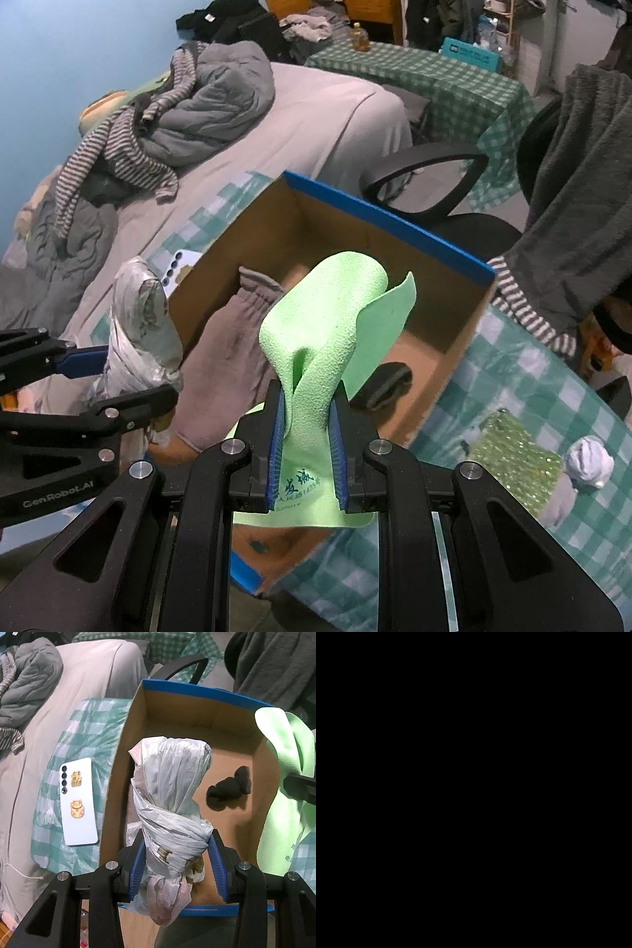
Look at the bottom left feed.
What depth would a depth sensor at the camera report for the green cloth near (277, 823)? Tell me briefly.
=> About 0.102 m.
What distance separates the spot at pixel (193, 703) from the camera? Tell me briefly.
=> 0.248 m or so.
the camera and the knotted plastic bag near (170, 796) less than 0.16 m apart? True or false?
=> True
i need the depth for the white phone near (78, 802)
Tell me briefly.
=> About 0.292 m.
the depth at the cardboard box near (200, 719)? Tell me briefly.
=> 0.288 m, roughly.
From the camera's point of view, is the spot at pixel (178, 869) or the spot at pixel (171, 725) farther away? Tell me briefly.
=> The spot at pixel (171, 725), it's more distant.
